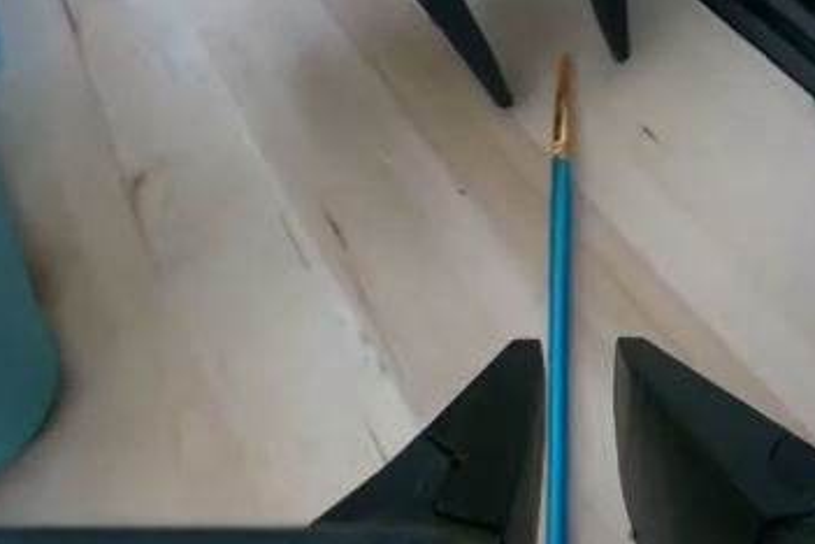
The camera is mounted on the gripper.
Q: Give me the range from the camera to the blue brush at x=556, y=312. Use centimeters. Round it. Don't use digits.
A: twenty centimetres
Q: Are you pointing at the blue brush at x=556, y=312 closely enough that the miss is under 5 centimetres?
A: yes
